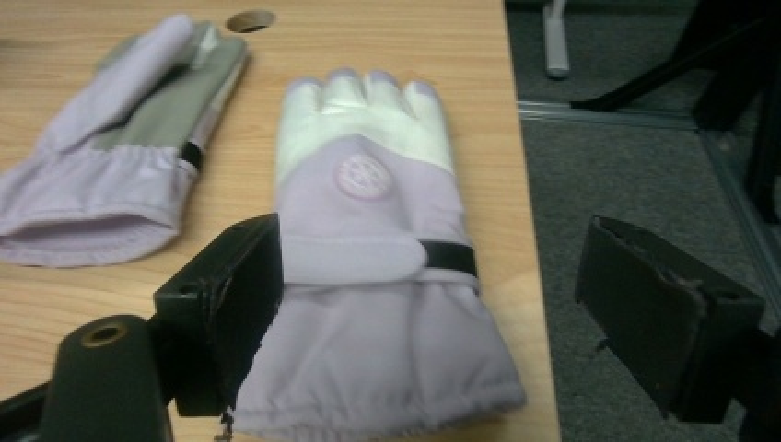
Operator: Based on the image, is the round badge less than 5 cm across?
Robot: yes
Operator: Across the image, toward the glove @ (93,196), which way does the round badge need to go? Left or right?
Robot: left
